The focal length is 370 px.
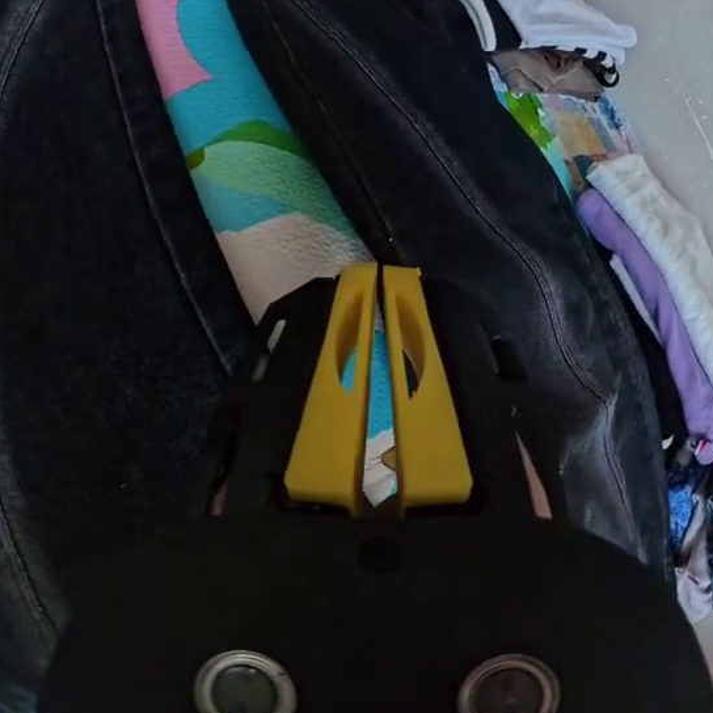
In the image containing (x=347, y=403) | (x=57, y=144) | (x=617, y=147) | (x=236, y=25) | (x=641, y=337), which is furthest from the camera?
(x=617, y=147)

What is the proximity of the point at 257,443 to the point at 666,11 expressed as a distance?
2.746 ft

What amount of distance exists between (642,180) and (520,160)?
0.200m

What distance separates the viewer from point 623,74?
429 mm

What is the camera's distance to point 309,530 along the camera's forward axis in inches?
2.20

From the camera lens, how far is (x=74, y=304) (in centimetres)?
15.8

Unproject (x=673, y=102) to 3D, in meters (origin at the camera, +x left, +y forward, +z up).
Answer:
(-0.567, 0.388, 0.411)

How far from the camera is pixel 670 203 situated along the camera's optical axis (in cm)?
37.0

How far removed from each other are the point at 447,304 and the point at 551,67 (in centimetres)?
45.4

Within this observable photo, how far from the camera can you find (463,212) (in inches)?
10.95

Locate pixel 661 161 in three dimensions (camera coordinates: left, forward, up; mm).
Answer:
(-566, 464, 325)

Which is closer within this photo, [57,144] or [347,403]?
[347,403]

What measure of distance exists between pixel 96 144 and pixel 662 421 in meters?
0.629

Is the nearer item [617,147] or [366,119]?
[366,119]

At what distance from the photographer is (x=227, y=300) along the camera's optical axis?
0.622ft

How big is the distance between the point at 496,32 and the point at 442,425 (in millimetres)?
405

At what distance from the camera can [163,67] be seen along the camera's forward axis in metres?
0.184

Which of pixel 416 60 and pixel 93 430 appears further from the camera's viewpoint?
pixel 416 60

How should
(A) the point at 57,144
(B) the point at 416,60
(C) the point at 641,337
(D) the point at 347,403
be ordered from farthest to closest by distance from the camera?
1. (C) the point at 641,337
2. (B) the point at 416,60
3. (A) the point at 57,144
4. (D) the point at 347,403

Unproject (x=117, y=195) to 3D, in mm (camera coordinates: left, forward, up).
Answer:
(136, 168, 82)

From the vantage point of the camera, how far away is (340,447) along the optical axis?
0.072 metres

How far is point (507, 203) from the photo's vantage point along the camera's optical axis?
306mm

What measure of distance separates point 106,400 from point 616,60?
714mm
